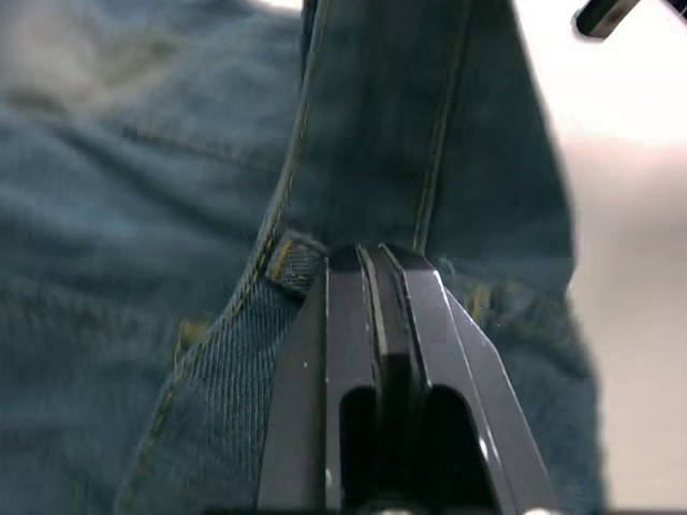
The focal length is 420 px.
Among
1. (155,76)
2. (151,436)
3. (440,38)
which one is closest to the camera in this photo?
(151,436)

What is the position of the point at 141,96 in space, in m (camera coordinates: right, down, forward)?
(-0.091, -0.073, 0.192)

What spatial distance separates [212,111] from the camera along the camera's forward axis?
18.9 cm

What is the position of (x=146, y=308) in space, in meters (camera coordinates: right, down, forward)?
(-0.050, 0.014, 0.110)

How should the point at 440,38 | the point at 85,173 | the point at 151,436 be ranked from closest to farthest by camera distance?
the point at 151,436 < the point at 440,38 < the point at 85,173

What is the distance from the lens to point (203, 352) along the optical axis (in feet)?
0.274

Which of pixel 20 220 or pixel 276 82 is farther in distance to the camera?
pixel 276 82

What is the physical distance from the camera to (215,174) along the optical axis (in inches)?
6.17

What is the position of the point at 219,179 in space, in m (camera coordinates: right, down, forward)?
(-0.044, -0.028, 0.155)

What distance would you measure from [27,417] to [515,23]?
0.143m

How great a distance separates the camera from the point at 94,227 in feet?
0.404

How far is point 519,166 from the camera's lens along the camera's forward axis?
0.109 metres

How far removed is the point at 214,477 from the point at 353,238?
2.36 inches

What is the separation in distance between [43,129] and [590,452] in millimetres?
203

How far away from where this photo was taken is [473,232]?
111 mm

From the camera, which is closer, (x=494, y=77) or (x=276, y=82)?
(x=494, y=77)

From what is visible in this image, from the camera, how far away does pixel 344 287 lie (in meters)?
0.069

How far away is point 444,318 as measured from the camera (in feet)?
0.208

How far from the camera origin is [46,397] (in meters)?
0.090

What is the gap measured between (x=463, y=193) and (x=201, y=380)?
0.076 metres

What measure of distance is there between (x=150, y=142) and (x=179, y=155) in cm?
1.4

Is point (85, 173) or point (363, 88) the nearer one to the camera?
point (363, 88)

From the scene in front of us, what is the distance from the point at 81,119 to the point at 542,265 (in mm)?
180
